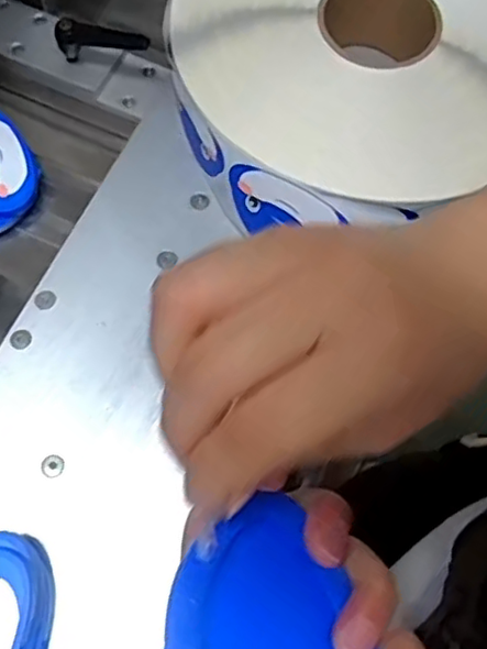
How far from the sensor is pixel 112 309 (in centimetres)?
45.1

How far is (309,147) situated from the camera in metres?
0.41

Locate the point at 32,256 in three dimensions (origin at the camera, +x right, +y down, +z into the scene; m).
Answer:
(-0.161, -0.053, 0.518)

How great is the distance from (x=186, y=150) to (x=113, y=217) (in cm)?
7.1

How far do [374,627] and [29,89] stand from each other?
470 mm

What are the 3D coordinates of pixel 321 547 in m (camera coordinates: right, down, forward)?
(0.025, 0.072, 0.230)

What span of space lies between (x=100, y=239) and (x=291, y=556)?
0.30 metres

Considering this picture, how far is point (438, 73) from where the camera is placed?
0.43m

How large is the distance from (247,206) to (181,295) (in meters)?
0.26

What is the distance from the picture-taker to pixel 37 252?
518mm

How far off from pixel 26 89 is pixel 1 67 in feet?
0.08

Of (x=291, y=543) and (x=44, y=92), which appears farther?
(x=44, y=92)

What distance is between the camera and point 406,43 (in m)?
0.50

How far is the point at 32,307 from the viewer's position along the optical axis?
44.9 centimetres

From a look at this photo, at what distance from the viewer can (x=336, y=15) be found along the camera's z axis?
497 millimetres

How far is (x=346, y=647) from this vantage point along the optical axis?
0.22 m

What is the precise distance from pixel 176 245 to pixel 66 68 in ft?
0.55

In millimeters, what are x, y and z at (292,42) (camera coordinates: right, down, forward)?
(31, -181, 429)

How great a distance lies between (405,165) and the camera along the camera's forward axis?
1.350ft
